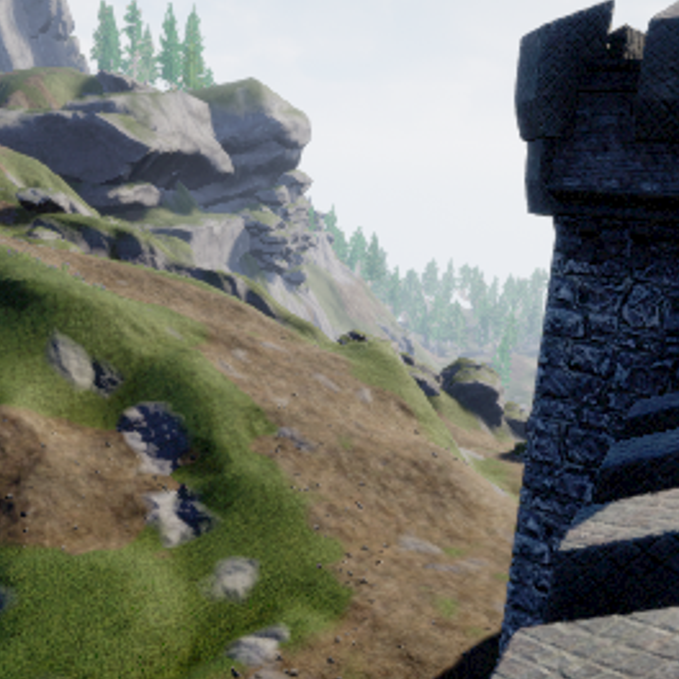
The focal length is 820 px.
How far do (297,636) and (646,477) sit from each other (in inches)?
788

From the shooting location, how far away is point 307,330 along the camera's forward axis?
232 ft

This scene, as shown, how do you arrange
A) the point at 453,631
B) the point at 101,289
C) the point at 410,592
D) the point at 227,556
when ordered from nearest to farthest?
the point at 453,631, the point at 410,592, the point at 227,556, the point at 101,289

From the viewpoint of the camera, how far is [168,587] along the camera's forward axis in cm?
3096

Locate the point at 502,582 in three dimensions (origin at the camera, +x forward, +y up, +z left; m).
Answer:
(31.42, -9.77, -6.56)

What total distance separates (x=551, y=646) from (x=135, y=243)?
222 feet

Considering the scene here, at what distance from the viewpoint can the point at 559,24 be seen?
15538 mm

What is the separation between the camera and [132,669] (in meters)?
26.5

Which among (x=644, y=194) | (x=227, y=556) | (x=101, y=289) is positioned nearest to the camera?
(x=644, y=194)

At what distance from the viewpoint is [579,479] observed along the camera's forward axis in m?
16.6

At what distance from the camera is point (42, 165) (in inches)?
3216

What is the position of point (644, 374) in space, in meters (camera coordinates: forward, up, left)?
(15.66, -0.74, -5.87)

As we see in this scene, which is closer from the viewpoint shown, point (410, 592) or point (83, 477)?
point (410, 592)

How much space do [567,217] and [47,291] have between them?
1469 inches

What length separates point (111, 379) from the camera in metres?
45.3

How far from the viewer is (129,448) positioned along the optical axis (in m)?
40.6

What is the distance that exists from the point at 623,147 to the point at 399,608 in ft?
62.2

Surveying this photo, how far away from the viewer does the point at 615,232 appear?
15.9m

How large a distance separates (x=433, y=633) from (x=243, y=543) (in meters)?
10.2

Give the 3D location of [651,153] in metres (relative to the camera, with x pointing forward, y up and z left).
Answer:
(14.96, 3.11, -5.48)

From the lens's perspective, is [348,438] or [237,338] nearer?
[348,438]

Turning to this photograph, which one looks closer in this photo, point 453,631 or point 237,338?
point 453,631

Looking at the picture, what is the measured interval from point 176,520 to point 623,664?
32.9m
